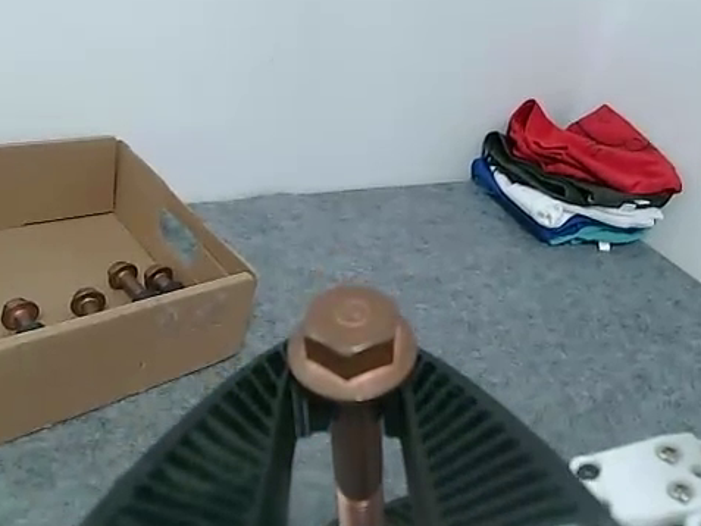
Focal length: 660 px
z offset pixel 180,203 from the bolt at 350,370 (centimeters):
35.6
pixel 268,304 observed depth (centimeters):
49.6
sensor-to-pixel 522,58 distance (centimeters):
70.8
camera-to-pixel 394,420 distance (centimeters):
12.0
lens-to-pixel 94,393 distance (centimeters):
37.7
